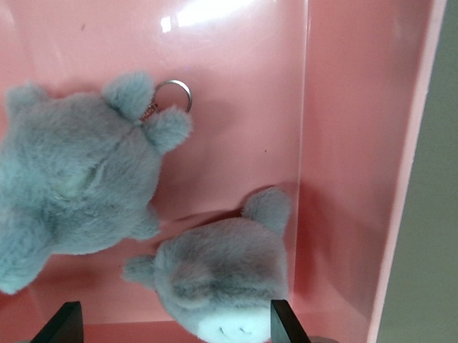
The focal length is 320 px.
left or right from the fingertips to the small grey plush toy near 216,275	Right
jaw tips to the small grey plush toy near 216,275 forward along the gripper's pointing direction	1.0 cm
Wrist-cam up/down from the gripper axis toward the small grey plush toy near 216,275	Up
